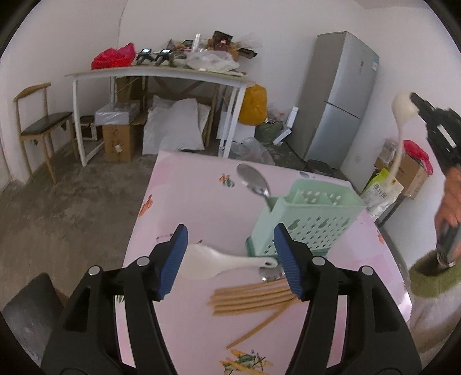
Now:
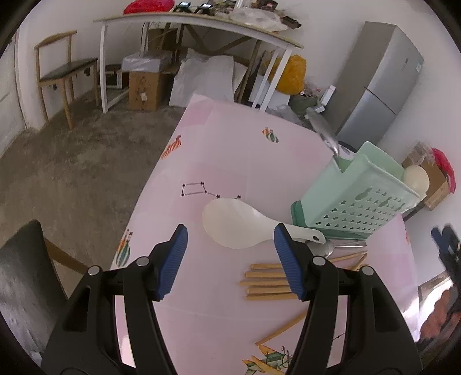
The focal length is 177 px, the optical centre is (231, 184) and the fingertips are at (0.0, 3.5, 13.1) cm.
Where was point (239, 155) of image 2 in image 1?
[199, 206]
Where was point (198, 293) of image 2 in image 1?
[176, 313]
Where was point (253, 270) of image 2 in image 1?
[216, 294]
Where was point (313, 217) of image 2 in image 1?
[260, 248]
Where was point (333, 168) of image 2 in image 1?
[265, 209]
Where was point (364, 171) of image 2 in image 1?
[286, 210]
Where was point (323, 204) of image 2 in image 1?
[264, 237]
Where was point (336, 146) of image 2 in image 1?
[267, 189]
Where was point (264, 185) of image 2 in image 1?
[221, 227]
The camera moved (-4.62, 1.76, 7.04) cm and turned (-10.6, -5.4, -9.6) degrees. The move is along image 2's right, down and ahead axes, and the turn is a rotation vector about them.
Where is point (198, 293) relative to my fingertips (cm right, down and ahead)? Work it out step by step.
In image 1: (176, 313)
Lens distortion: too large to triangulate
Depth: about 14.7 cm
Right of the camera: about -3.2 cm
Down from the camera: about 10.7 cm
From the fingertips = (right, down, depth) - fingertips = (-3.2, 10.7, 14.7) - (0.0, 3.5, 13.1) = (-3.2, 7.2, 1.6) cm
Between the fingers? no
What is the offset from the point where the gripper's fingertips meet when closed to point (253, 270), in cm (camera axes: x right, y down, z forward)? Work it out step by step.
In image 1: (216, 294)
Lens distortion: too large to triangulate
Depth: about 17.8 cm
Right of the camera: about 2.4 cm
Down from the camera: about 9.5 cm
From the fingertips = (right, down, depth) - fingertips = (2.4, 9.5, 17.8) - (0.0, 3.5, 13.1) = (2.4, 6.0, 4.7) cm
Between the fingers? no
